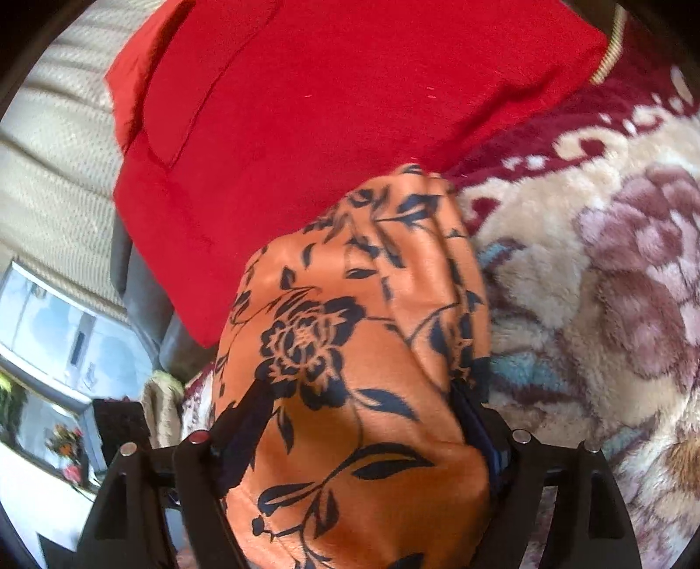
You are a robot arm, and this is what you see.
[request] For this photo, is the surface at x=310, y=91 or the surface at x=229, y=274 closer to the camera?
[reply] surface at x=310, y=91
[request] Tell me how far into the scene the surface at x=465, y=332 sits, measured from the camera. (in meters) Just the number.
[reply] 0.107
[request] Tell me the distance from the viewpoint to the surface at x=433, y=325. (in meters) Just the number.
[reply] 0.104
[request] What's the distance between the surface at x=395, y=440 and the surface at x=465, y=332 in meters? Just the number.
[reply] 0.053
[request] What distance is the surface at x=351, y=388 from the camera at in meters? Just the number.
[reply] 0.106
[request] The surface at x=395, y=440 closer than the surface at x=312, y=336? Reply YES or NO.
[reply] YES
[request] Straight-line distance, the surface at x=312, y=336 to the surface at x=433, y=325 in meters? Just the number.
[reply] 0.062
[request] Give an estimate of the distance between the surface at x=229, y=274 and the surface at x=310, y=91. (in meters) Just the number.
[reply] 0.314
